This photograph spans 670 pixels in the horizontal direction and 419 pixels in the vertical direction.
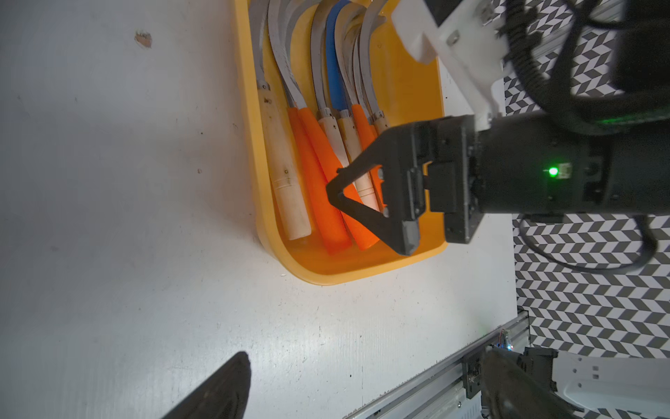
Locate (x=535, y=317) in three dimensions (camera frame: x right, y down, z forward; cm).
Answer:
(52.1, 25.4, 65.4)

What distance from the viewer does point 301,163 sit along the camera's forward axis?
9.84 inches

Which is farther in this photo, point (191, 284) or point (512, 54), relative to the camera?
point (191, 284)

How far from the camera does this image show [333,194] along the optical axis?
0.616 ft

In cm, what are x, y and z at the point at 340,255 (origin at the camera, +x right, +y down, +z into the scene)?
(-0.7, 3.5, 24.4)

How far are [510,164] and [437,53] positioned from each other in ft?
0.25

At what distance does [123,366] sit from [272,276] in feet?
0.36

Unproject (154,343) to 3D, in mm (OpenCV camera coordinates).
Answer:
(-138, 82, 166)

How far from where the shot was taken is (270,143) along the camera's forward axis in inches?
8.28

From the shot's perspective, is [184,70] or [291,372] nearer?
[184,70]

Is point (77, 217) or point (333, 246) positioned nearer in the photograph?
point (77, 217)

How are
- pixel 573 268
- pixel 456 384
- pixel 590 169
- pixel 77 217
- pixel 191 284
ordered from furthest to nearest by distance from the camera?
pixel 573 268
pixel 456 384
pixel 191 284
pixel 77 217
pixel 590 169

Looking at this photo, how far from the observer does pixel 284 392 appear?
0.734ft

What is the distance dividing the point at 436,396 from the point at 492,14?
45.1 centimetres

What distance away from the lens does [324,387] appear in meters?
0.25

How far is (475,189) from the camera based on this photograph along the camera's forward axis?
0.472 feet

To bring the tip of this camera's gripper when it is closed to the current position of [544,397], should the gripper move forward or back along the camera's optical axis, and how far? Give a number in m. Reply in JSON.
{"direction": "back", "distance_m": 0.033}

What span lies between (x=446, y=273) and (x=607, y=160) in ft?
1.12

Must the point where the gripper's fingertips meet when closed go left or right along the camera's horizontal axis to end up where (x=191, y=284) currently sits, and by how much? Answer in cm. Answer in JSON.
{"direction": "left", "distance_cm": 12.2}

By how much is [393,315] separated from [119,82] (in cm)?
35.1

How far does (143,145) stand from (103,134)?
2.1cm

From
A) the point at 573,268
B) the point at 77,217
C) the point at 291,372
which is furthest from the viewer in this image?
the point at 573,268

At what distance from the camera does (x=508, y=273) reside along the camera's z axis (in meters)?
0.61

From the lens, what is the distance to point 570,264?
0.61m

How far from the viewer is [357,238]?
254 mm

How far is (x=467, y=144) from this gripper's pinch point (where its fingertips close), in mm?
114

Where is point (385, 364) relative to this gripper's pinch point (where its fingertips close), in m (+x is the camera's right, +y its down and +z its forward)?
(0.048, 0.130, 0.216)
